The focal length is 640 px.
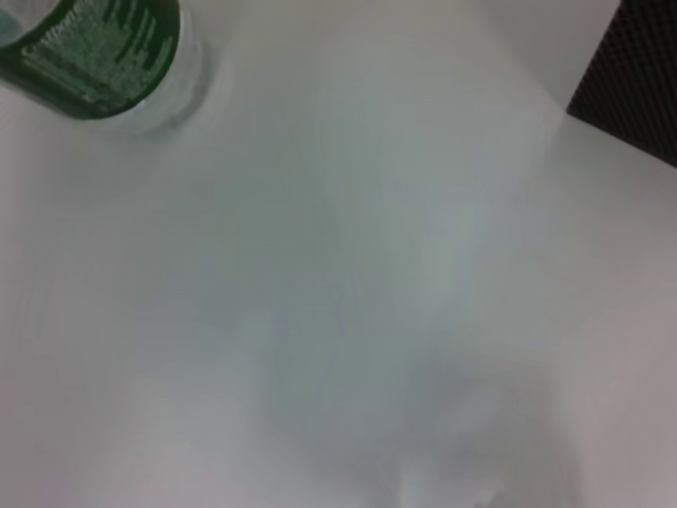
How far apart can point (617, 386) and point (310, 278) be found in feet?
0.342

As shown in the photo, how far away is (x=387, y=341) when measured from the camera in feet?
0.706

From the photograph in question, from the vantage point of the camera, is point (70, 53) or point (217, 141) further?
point (217, 141)

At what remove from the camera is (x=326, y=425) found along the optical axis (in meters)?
0.216

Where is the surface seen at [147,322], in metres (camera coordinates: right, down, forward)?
(-0.071, 0.024, 0.231)

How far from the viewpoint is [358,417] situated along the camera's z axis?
214mm

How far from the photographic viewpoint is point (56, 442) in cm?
23.2

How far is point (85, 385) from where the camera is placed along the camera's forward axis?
0.764 feet

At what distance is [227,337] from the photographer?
0.225m

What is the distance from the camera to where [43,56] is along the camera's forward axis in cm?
16.9

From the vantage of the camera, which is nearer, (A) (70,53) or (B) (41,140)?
(A) (70,53)

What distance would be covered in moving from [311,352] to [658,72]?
133 mm

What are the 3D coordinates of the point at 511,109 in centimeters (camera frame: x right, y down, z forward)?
(5.6, -4.9, 21.6)

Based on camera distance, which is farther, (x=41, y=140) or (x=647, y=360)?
(x=41, y=140)

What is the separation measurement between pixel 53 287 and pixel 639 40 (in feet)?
0.679

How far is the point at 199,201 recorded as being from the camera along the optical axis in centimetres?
23.3

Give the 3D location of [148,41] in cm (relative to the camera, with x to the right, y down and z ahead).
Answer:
(-5.9, -6.4, 19.4)

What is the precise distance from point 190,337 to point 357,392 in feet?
0.205

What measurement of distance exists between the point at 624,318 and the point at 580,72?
81mm

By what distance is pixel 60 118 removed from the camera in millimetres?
246

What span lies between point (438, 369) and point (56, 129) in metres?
0.168
